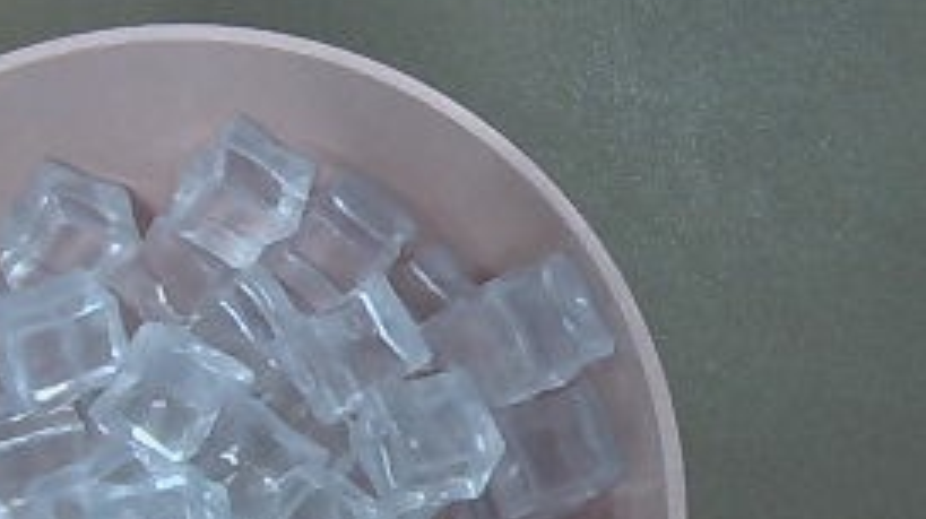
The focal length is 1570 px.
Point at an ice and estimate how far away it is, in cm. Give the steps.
Pixel: (76, 222)
Endpoints: (51, 159), (73, 269)
Span in the image = √((73 - 51)² + (269 - 159)²) = 112 px
True span ≈ 2.4 cm
Distance = focal length × true span / span in the image = 1570 × 2.4 / 112 = 33.6 cm
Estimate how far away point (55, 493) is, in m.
0.32
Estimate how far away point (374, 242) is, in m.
0.34
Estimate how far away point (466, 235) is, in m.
0.33
